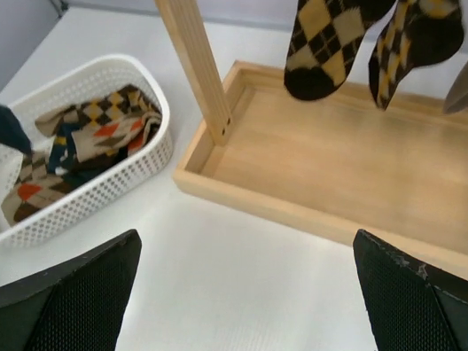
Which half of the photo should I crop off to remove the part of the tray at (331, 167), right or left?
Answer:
Right
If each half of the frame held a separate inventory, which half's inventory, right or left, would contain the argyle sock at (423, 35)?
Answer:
Right
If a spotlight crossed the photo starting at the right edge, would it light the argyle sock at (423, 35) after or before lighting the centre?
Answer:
Before
